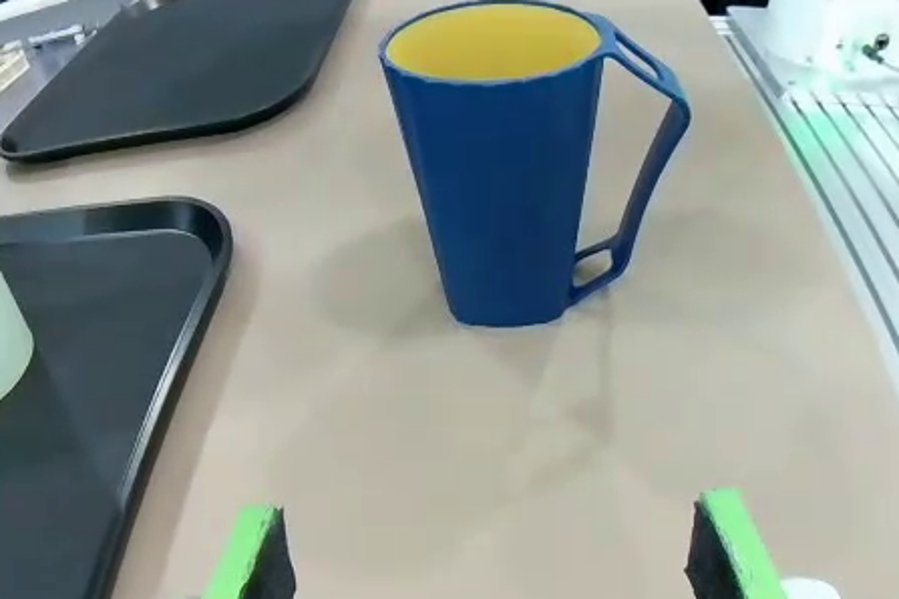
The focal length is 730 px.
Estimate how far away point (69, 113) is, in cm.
49.8
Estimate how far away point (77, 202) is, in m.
0.41
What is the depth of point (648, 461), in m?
0.25
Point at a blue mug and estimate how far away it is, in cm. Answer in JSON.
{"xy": [479, 171], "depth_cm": 24.0}
